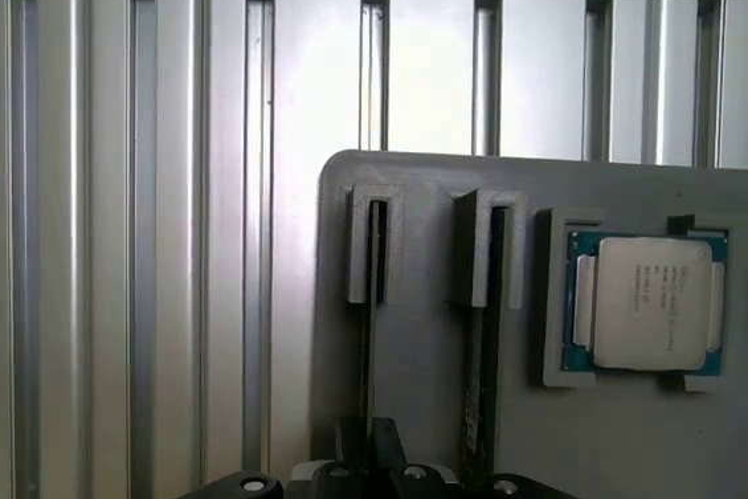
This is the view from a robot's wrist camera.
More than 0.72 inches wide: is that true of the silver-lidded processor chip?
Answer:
yes
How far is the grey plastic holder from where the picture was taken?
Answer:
approximately 6.9 inches
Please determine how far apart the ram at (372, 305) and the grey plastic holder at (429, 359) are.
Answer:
approximately 1.4 inches
